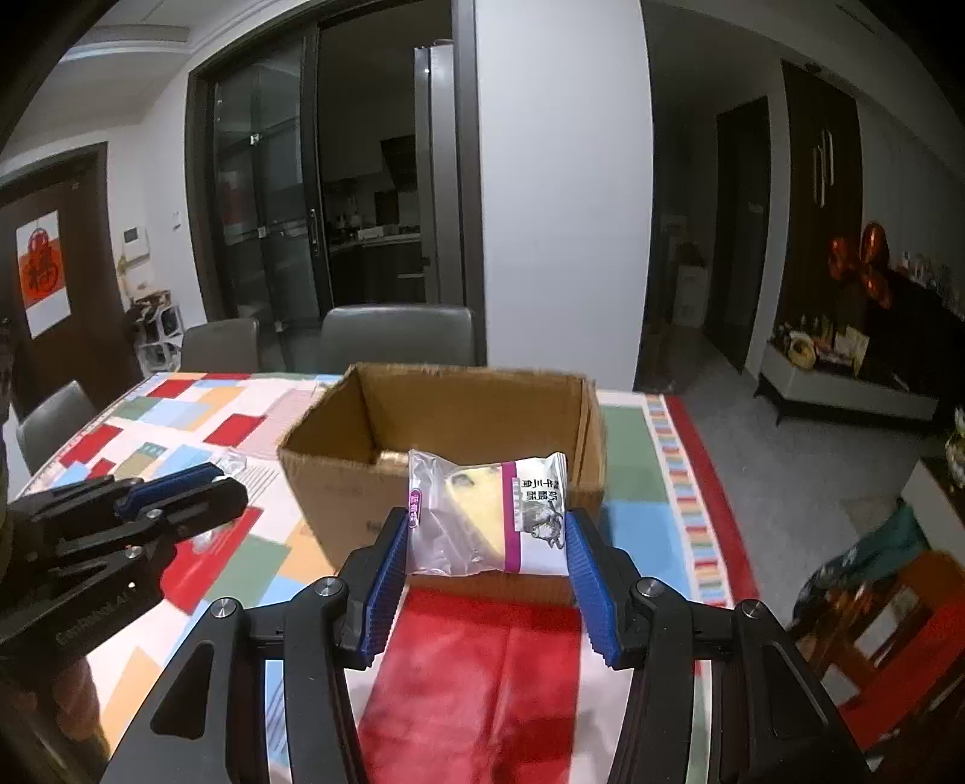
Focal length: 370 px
closest between the brown cardboard box near <464, 415> and the small snack near <477, 518> - The small snack
required jaw opening for the small snack near <477, 518> - 3.4 cm
the small snack near <477, 518> tip-to-tip length - 4.9 cm
